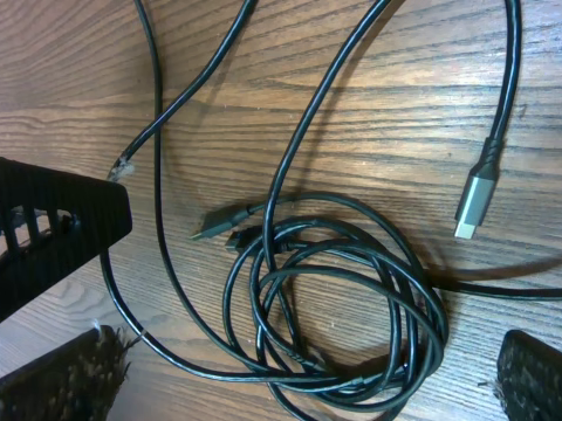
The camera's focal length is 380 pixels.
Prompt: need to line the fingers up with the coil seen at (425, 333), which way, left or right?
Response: right

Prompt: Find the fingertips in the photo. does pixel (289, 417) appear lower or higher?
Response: lower

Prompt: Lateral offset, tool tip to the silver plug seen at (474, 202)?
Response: 63 millimetres right

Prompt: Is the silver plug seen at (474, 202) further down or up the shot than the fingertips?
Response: up

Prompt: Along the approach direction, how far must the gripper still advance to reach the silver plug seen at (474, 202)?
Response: 69 millimetres

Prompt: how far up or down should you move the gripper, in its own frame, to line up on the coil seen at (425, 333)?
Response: 54 millimetres down

